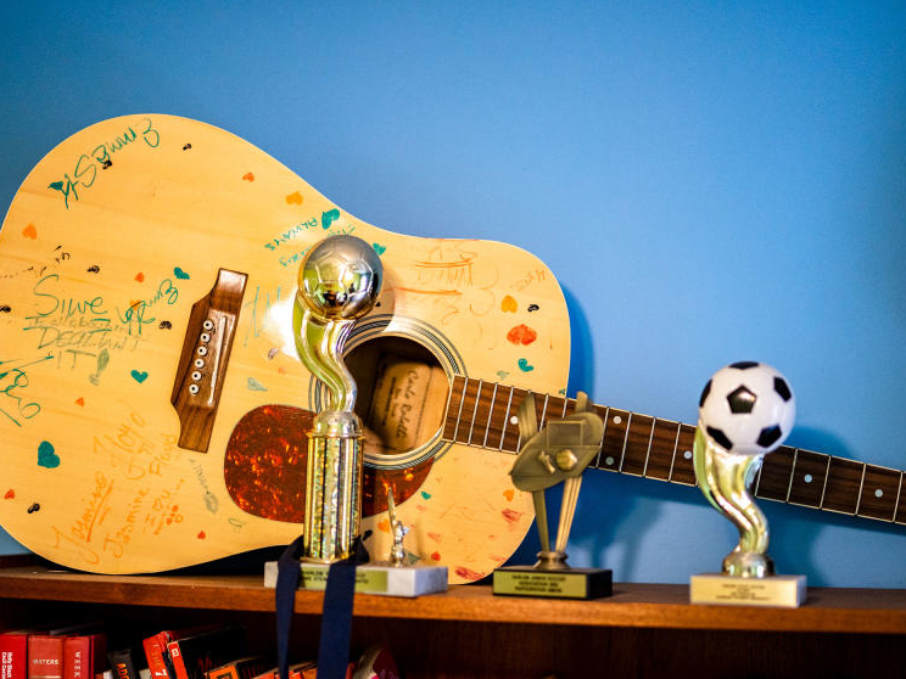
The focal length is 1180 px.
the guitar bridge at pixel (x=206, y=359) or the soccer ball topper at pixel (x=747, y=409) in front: soccer ball topper
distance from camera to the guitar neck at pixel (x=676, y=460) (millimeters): 1012
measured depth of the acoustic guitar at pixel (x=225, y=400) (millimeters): 1045
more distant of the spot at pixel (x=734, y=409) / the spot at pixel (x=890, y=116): spot at pixel (x=890, y=116)
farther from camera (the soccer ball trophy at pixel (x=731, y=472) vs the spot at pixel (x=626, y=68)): spot at pixel (x=626, y=68)
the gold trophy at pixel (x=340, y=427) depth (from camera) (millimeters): 969
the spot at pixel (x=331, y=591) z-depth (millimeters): 915
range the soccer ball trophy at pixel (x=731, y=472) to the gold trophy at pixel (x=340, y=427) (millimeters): 316
